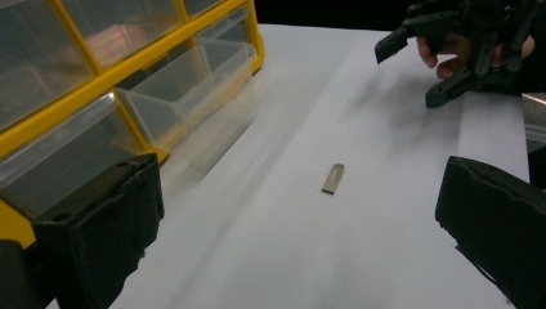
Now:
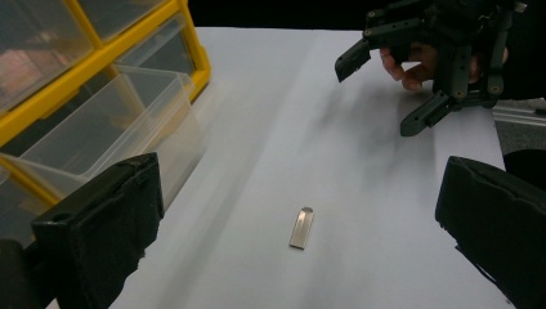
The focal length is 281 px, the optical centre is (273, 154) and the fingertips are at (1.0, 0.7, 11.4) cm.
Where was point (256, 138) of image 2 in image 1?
[300, 111]
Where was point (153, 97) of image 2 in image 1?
[220, 63]
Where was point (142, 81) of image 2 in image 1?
[213, 51]
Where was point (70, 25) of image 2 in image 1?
[167, 2]
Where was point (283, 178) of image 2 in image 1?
[321, 141]
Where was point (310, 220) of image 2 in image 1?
[341, 173]
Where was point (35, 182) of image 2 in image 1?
[131, 116]
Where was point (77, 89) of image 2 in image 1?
[161, 56]
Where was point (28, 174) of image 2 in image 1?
[129, 108]
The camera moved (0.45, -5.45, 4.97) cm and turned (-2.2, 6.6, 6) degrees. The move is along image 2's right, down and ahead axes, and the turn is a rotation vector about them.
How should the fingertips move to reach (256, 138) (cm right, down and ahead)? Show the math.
Same point in image 1: (300, 111)
Lens distortion: small
Corrected for the turn = (300, 111) rotated by (2.2, -6.6, -6) degrees = (262, 99)
Parallax in y = 99 - 138 = -39 px
Pixels from centre = 99 - 154 = -55 px
Depth = (focal length * move down - pixels from centre * move ahead) / parallax = (281 * (-5.45) - (-55) * 4.97) / (-39) = (-1531.45 - (-273.35)) / (-39) = -1258.1 / (-39) = 32.3 cm
Right of the camera = (x - centre x) * depth / focal length = (256 - 273) * 32.3 / 281 = -2.0 cm
Down from the camera = (y - centre y) * depth / focal length = (138 - 154) * 32.3 / 281 = -1.8 cm
From the fingertips = (right, down, depth) - fingertips = (-2.0, -1.8, 32.3) - (1.0, 0.7, 11.4) = (-3.0, -2.5, 20.9) cm
Between the fingers? no
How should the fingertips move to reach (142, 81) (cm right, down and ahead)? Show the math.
Same point in image 1: (213, 51)
Lens distortion: small
Corrected for the turn = (213, 51) rotated by (2.2, -6.6, -6) degrees = (165, 44)
Parallax in y = 44 - 81 = -37 px
Pixels from centre = 44 - 154 = -110 px
Depth = (focal length * move down - pixels from centre * move ahead) / parallax = (281 * (-5.45) - (-110) * 4.97) / (-37) = (-1531.45 - (-546.7)) / (-37) = -984.75 / (-37) = 26.6 cm
Right of the camera = (x - centre x) * depth / focal length = (142 - 273) * 26.6 / 281 = -12.4 cm
Down from the camera = (y - centre y) * depth / focal length = (81 - 154) * 26.6 / 281 = -6.9 cm
From the fingertips = (right, down, depth) - fingertips = (-12.4, -6.9, 26.6) - (1.0, 0.7, 11.4) = (-13.4, -7.6, 15.2) cm
Between the fingers? no
